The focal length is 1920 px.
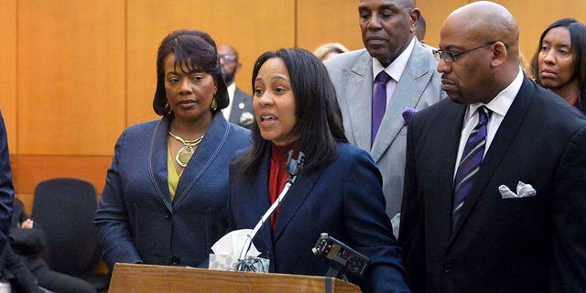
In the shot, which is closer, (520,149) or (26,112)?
(520,149)

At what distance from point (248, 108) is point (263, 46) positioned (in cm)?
179

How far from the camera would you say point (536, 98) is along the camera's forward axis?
555 centimetres

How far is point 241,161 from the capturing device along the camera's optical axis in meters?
6.37

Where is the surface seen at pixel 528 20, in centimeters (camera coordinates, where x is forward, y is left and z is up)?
(1401, -172, 92)

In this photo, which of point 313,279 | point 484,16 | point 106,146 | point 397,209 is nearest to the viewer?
point 313,279

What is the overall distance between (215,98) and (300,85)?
54.4 inches

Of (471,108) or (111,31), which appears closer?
(471,108)

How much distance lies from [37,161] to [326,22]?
3063mm

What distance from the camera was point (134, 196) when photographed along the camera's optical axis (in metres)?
7.00

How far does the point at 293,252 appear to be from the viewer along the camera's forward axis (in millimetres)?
5832

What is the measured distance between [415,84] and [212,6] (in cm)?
863

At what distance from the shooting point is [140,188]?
6973 mm

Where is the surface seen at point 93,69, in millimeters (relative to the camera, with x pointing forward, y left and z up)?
(16297, 1691, 657)

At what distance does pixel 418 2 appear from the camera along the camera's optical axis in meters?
14.4

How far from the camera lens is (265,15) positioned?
608 inches

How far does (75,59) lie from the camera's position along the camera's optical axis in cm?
1636

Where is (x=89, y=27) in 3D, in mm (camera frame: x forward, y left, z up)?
(16234, 1724, 1011)

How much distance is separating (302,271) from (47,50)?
1097 cm

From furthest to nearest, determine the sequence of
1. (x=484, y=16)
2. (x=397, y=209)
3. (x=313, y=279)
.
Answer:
(x=397, y=209)
(x=484, y=16)
(x=313, y=279)

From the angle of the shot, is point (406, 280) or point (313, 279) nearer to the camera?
point (313, 279)

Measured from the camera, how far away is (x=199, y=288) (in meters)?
5.07

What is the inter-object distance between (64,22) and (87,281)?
351 centimetres
